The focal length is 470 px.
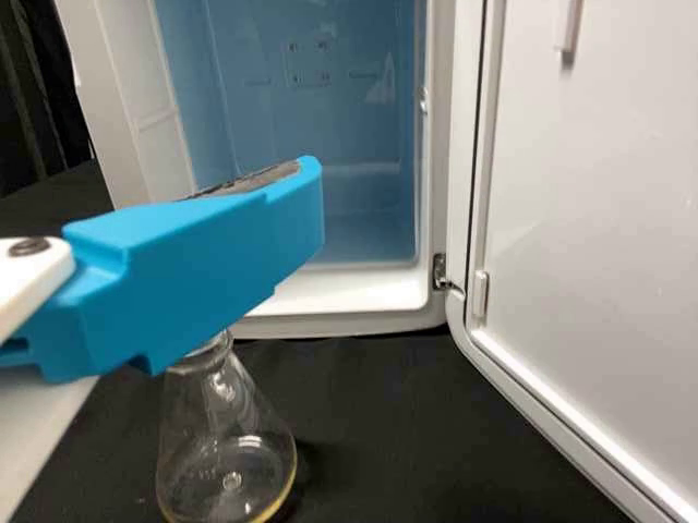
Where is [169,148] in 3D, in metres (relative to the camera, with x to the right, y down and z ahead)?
(-0.145, -0.094, 0.395)

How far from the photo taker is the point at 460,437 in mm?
312

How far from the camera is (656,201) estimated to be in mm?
202

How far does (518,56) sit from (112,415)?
1.191 feet

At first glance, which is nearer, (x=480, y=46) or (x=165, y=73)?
(x=480, y=46)

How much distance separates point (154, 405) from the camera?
1.191ft

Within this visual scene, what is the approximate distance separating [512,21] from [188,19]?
0.315 metres

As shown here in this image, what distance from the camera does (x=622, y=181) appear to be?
215 millimetres

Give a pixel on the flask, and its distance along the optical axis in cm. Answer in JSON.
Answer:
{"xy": [224, 447], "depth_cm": 26.7}

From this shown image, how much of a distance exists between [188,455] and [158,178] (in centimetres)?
21.6

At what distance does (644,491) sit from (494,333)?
0.124m

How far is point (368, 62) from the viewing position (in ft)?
1.612

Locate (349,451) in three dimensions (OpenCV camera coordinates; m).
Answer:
(0.003, 0.123, 0.310)

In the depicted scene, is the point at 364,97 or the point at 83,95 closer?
the point at 83,95

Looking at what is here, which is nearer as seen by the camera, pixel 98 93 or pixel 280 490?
pixel 280 490

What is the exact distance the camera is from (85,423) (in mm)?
355

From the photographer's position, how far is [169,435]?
264 millimetres

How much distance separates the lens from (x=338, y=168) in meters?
0.541
